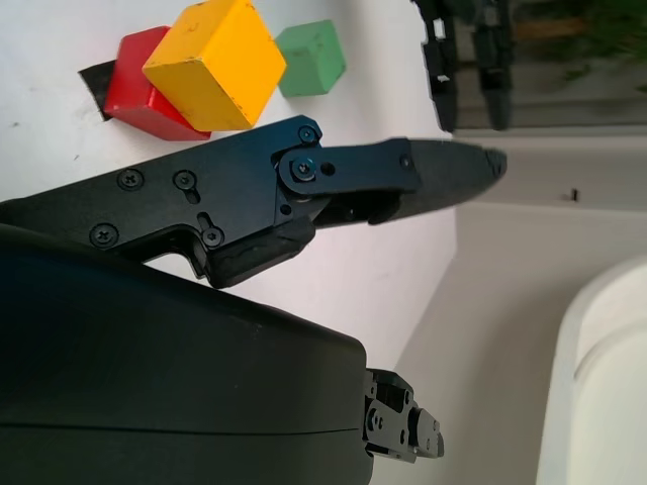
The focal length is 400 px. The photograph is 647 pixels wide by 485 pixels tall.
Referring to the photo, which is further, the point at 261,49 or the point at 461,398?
the point at 461,398

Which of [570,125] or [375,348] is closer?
[375,348]

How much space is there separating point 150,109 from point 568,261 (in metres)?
1.51

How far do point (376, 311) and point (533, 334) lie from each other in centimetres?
72.1

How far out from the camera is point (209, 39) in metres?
0.19

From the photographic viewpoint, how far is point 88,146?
23.9 cm

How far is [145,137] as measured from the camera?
0.27 metres

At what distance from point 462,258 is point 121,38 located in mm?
1408

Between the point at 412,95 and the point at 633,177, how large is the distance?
1.81 meters

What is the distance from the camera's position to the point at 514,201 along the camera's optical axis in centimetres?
183.2

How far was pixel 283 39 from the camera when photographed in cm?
35.0

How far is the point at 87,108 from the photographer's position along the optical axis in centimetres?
23.5

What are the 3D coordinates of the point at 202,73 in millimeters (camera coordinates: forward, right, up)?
(191, -62, 82)

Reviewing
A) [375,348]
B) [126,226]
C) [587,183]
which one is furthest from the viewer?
[587,183]

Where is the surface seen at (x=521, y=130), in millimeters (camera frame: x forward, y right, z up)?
(2425, 1162, 693)

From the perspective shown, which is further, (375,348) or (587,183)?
(587,183)

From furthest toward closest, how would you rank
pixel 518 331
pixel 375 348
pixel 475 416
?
pixel 518 331
pixel 475 416
pixel 375 348

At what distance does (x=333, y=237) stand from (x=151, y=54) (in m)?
0.32

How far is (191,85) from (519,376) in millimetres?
1102

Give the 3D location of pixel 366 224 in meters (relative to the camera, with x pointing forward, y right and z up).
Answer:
(0.580, 0.050, 0.027)

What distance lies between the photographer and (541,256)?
1440 mm

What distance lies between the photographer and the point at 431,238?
854mm

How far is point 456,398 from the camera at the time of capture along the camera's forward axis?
101.2 cm
